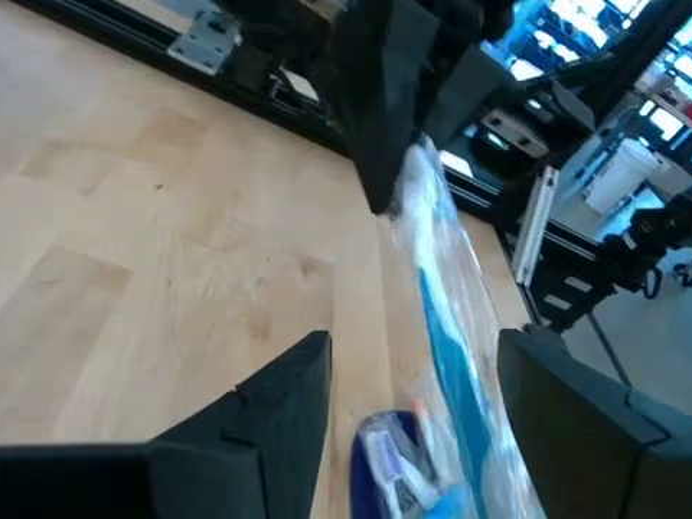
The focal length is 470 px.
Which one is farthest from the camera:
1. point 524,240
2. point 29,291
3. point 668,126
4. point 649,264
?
point 668,126

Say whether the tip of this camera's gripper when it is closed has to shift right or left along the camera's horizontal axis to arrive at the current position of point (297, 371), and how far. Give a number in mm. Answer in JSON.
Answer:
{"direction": "left", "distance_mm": 24}

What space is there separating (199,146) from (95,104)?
89mm

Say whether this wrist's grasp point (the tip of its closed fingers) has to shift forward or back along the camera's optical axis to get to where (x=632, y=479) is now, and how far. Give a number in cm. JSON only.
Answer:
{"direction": "back", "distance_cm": 5.1}

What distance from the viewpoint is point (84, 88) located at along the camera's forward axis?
41.4cm

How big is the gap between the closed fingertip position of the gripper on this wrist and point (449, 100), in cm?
11.5

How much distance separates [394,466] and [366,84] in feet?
0.679

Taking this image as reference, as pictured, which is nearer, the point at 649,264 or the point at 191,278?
the point at 191,278

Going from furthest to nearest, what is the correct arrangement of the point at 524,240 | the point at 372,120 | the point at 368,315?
1. the point at 524,240
2. the point at 368,315
3. the point at 372,120

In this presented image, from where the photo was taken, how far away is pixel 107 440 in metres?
0.225

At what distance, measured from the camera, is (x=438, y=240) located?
15.2cm

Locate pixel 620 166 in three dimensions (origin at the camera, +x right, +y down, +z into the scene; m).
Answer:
(2.242, -0.759, 3.690)

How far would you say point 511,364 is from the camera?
0.095m

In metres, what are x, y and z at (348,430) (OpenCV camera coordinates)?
(0.002, 0.107, 0.290)

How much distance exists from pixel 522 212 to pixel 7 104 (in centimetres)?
54.7

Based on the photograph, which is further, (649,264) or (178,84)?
(649,264)

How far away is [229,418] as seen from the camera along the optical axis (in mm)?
66

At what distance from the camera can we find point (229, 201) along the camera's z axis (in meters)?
0.398

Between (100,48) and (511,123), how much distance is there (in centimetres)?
43.6

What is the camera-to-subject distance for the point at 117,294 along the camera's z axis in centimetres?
28.4

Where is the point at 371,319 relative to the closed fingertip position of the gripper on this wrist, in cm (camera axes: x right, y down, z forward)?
(0.5, 2.8, 26.6)

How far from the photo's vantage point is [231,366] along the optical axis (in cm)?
28.4

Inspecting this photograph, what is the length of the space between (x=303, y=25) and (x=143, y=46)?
6.51 inches

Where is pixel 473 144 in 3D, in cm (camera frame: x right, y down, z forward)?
(6.8, -6.1, 24.6)

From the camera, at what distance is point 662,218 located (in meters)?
0.659

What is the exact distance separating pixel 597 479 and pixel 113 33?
557mm

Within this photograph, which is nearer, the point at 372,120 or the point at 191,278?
the point at 372,120
